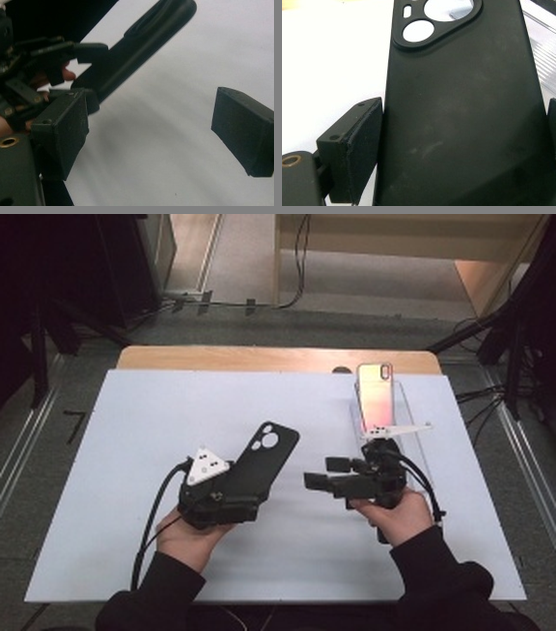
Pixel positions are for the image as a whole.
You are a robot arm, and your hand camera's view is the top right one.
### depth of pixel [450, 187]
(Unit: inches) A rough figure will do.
approximately 3 in

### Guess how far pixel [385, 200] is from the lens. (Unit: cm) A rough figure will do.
approximately 9 cm

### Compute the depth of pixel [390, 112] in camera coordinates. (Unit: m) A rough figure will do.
approximately 0.10 m

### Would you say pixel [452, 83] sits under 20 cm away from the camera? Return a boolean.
true

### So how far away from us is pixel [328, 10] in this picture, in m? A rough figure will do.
approximately 0.35 m

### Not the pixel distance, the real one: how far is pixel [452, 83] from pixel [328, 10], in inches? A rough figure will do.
approximately 13 in

